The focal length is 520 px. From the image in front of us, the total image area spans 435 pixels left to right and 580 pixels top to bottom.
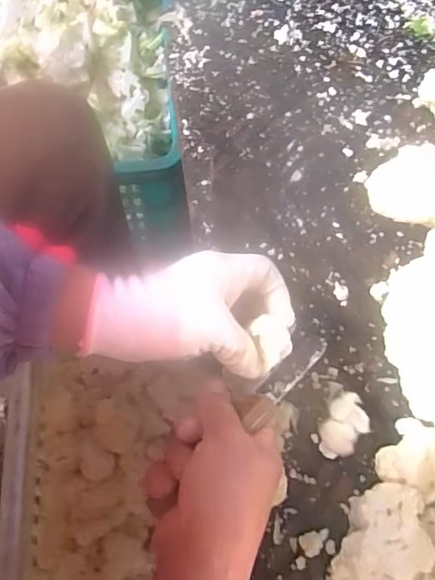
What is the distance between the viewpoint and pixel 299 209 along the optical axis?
514mm

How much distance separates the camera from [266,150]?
542 millimetres

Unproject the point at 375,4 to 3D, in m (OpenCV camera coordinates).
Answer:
(0.216, -0.387, 0.657)

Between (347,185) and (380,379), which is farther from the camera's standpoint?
(347,185)

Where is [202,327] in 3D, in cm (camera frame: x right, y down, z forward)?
(-0.9, 2.1, 33.5)

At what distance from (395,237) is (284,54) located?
0.272m

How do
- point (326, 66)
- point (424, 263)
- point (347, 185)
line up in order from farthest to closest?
point (326, 66)
point (347, 185)
point (424, 263)

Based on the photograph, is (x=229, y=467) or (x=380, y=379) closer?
(x=229, y=467)

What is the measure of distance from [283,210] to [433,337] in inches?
6.73

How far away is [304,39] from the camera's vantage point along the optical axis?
0.618m

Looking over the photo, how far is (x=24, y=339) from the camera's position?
0.322 metres

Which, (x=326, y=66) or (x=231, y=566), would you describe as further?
(x=326, y=66)

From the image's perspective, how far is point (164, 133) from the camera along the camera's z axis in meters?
0.832

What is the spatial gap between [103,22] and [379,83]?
460 mm

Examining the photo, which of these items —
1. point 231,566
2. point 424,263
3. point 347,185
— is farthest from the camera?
point 347,185

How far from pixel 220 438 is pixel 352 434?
0.428 ft

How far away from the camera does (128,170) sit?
24.75 inches

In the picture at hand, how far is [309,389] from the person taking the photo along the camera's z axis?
44.5cm

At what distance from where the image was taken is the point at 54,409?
577 mm

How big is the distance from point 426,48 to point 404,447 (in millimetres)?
480

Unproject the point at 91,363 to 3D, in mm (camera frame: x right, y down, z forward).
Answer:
(-150, 81, 638)

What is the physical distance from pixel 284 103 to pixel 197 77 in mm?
107

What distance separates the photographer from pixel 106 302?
0.330 m
